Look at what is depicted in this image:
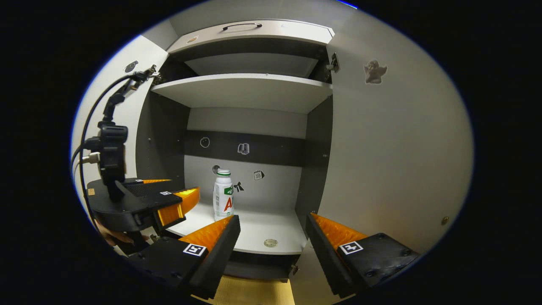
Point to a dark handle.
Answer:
[259, 25]

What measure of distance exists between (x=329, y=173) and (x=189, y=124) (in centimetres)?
53.4

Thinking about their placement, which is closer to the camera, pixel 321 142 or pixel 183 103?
pixel 321 142

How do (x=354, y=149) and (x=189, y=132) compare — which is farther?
(x=189, y=132)

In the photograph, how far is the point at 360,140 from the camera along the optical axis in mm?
148

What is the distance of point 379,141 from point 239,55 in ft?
1.538

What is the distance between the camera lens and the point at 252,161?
484 millimetres

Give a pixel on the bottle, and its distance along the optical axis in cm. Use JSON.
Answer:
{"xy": [223, 195], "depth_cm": 33.2}

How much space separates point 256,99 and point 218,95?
11.8cm

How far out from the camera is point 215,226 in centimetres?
10.8

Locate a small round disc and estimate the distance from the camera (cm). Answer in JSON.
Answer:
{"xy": [270, 242], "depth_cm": 29.4}

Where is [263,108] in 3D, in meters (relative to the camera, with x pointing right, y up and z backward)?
(-0.029, 0.195, -0.458)

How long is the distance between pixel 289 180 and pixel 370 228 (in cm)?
40.1

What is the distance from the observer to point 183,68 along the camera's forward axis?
30.8 centimetres

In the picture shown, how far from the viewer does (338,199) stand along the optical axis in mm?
181

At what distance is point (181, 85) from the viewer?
242mm

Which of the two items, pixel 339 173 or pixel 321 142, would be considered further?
pixel 321 142

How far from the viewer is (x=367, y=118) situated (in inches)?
5.14

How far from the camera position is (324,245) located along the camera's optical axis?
0.077 meters

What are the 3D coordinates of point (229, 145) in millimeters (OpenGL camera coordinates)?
(-153, 42, -476)
